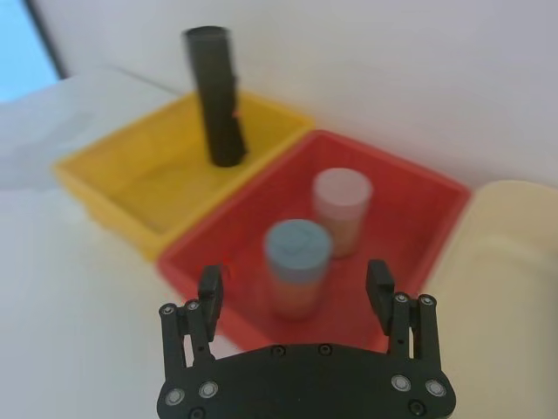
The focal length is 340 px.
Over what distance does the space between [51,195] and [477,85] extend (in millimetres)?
487

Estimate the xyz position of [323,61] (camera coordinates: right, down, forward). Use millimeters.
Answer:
(49, -172, 397)

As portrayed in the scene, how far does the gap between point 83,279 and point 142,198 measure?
0.114m

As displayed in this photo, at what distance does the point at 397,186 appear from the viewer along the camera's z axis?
0.360 m

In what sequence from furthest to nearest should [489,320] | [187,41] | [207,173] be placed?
[207,173], [187,41], [489,320]

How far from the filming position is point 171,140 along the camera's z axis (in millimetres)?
452

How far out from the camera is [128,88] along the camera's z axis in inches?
24.06

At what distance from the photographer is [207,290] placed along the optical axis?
0.524ft

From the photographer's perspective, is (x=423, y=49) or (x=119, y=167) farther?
(x=119, y=167)

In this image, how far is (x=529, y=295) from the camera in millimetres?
320

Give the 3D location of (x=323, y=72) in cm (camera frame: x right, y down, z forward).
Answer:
(5.0, -16.2, 40.6)

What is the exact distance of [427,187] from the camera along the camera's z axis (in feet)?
1.107

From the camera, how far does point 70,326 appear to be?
0.304 metres

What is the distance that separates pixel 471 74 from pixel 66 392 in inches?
17.24

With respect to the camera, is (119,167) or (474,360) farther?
(119,167)

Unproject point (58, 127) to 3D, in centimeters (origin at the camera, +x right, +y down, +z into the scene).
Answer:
(-34.7, -12.9, 53.0)

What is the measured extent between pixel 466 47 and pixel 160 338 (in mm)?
371

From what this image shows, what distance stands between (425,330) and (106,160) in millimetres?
377

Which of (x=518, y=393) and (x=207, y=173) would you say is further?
(x=207, y=173)

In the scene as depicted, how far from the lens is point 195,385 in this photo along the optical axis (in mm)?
104

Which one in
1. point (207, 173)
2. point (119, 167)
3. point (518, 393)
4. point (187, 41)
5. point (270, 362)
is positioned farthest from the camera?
point (207, 173)

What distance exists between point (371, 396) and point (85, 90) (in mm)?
690

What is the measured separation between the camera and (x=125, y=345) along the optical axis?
293 mm
